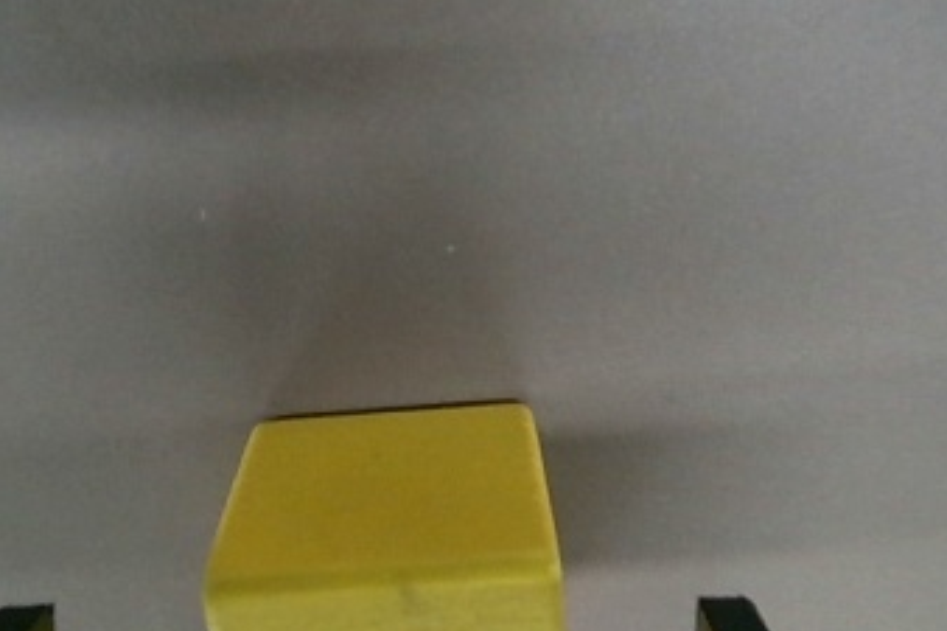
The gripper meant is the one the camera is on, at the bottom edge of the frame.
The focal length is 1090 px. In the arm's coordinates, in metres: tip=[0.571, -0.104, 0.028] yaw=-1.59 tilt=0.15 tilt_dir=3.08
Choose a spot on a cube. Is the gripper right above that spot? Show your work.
Cube: pixel (388, 629)
Spot straight below the gripper: (378, 620)
Offset right in the image ≈ 0.003 m
Offset up in the image ≈ 0.009 m
Image right, in the arm's axes = (cos(yaw), sin(yaw)) = (cos(-1.59), sin(-1.59)) = (-0.019, -1.000)
Image up, in the arm's axes = (-sin(yaw), cos(yaw)) = (1.000, -0.019)
Move = offset right × image right + offset up × image up = 0.003 × (-0.019, -1.000) + 0.009 × (1.000, -0.019) = (0.009, -0.003) m
Target = tip + move = (0.571, -0.104) + (0.009, -0.003) = (0.580, -0.107) m
Length of the move = √(0.009² + (-0.003)²) = 0.009 m
Lined up (within 0.02 m)? 0.009 < 0.02, so yes
